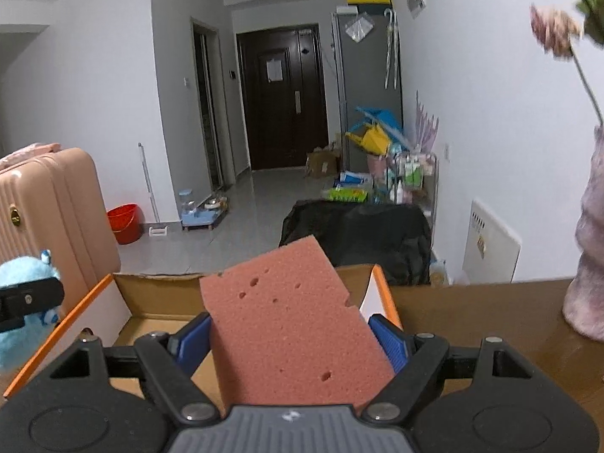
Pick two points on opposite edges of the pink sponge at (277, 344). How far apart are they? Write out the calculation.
Physical span ≈ 6.2 cm
Opposite edges: (215, 369), (359, 313)
Apparent span = √((359 - 215)² + (369 - 313)²) = 155 px
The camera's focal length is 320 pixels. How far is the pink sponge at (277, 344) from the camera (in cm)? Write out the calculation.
Distance from the camera = focal length · physical span / apparent span = 320 · 6.2 / 155 = 12.8 cm
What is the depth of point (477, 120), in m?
1.015
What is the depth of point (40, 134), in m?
2.392
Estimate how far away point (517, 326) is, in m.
0.291
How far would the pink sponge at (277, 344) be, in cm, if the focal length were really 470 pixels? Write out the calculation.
Distance from the camera = focal length · physical span / apparent span = 470 · 6.2 / 155 = 18.8 cm
